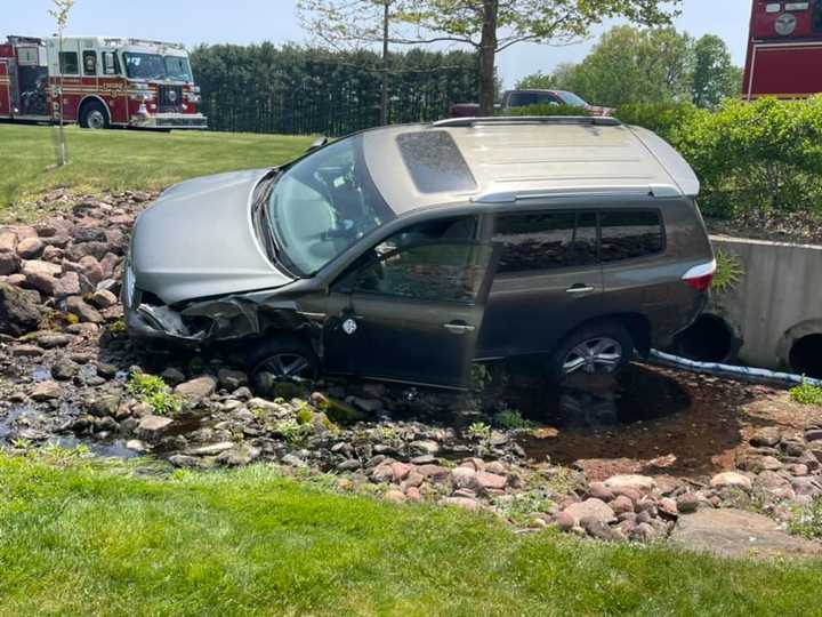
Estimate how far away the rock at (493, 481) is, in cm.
569.9
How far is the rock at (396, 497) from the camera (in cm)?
520.3
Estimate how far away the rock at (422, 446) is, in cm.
662.5
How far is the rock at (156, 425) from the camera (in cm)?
618.4
